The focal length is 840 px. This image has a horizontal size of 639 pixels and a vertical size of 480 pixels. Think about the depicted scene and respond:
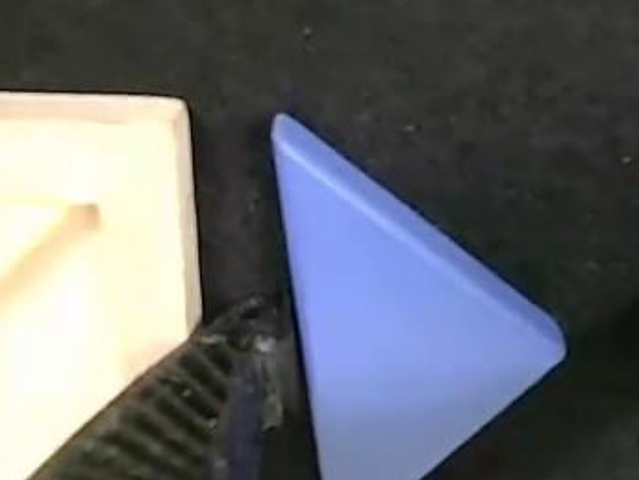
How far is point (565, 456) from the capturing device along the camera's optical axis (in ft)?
0.431

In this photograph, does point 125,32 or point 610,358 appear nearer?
point 125,32

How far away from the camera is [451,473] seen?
0.438 ft

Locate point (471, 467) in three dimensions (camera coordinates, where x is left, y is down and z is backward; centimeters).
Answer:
(-2.4, 3.6, -13.3)

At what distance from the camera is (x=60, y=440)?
12.7 centimetres

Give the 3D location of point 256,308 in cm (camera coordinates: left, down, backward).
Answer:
(0.9, 0.9, -11.5)

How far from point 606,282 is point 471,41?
41mm

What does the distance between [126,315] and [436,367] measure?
1.64 inches

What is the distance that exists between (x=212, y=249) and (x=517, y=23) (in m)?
0.049

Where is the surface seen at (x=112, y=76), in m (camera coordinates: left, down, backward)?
(0.025, -0.019, -0.100)

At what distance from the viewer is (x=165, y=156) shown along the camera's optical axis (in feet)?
0.325

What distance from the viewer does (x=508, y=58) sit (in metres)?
0.099

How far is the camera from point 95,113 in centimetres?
9.8

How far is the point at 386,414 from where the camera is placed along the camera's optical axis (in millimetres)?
119

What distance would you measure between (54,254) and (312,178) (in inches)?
1.40

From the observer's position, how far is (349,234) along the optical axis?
0.346 feet

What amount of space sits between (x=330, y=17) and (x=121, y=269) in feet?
0.134

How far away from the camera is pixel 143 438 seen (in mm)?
97

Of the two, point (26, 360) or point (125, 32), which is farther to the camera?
point (26, 360)
